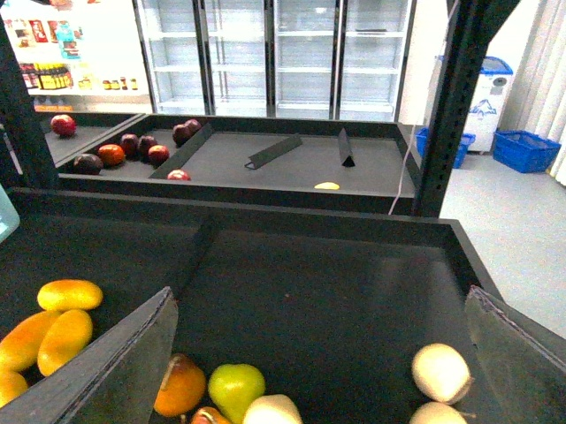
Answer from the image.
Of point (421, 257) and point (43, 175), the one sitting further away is point (43, 175).
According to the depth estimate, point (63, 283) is 65.0 cm from the camera.
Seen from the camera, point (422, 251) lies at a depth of 81.6 cm.
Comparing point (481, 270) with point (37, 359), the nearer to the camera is point (37, 359).
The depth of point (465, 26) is 63.3 cm.
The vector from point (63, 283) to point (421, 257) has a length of 73.9 cm.
